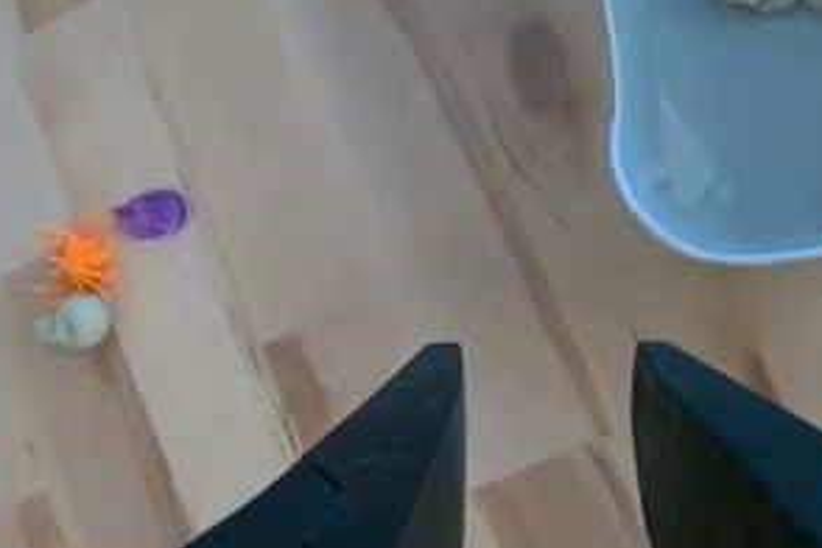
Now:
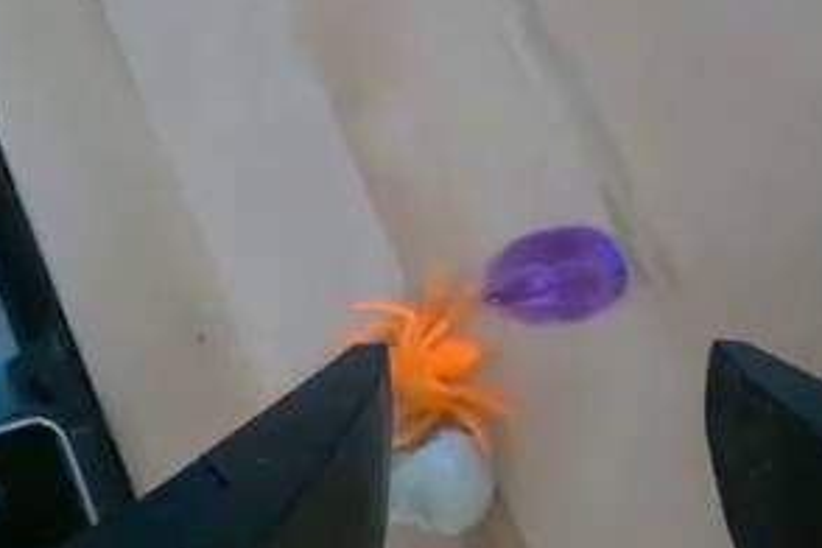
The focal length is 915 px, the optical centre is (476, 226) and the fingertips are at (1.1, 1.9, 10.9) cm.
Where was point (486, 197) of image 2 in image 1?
[121, 173]
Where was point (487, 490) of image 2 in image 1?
[105, 326]
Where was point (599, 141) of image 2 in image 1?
[180, 147]
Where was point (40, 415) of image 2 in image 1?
out of view
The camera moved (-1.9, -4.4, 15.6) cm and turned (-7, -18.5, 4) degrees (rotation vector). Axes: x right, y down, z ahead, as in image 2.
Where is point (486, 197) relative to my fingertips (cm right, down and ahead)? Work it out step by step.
Match in image 1: (121, 173)
Lens distortion: small
With the camera's turn undone = (121, 173) rotated by (7, 18.5, -4) degrees = (424, 80)
Parallax in y = 80 − 197 = -117 px
Pixels from centre = 80 − 226 = -146 px
Depth = (focal length × move down − pixels from centre × move ahead) ÷ parallax = (915 × (-4.4) − (-146) × 15.6) ÷ (-117) = (-4026 − (-2277.6)) ÷ (-117) = -1748.4 ÷ (-117) = 14.9 cm
Right of the camera = (x − centre x) × depth ÷ focal length = (486 − 476) × 14.9 ÷ 915 = 0.2 cm
Down from the camera = (y − centre y) × depth ÷ focal length = (197 − 226) × 14.9 ÷ 915 = -0.5 cm
From the fingertips = (right, down, depth) − fingertips = (0.2, -0.5, 14.9) − (1.1, 1.9, 10.9) = (-0.9, -2.4, 4.0) cm
Between the fingers? no
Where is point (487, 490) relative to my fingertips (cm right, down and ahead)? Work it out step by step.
Match in image 1: (105, 326)
Lens distortion: small
With the camera's turn undone = (105, 326) rotated by (7, 18.5, -4) degrees = (424, 224)
Parallax in y = 224 − 490 = -266 px
Pixels from centre = 224 − 226 = -2 px
Depth = (focal length × move down − pixels from centre × move ahead) ÷ parallax = (915 × (-4.4) − (-2) × 15.6) ÷ (-266) = (-4026 − (-31.2)) ÷ (-266) = -3994.8 ÷ (-266) = 15.0 cm
Right of the camera = (x − centre x) × depth ÷ focal length = (487 − 476) × 15.0 ÷ 915 = 0.2 cm
Down from the camera = (y − centre y) × depth ÷ focal length = (490 − 226) × 15.0 ÷ 915 = 4.3 cm
From the fingertips = (right, down, depth) − fingertips = (0.2, 4.3, 15.0) − (1.1, 1.9, 10.9) = (-0.9, 2.4, 4.1) cm
Between the fingers? no
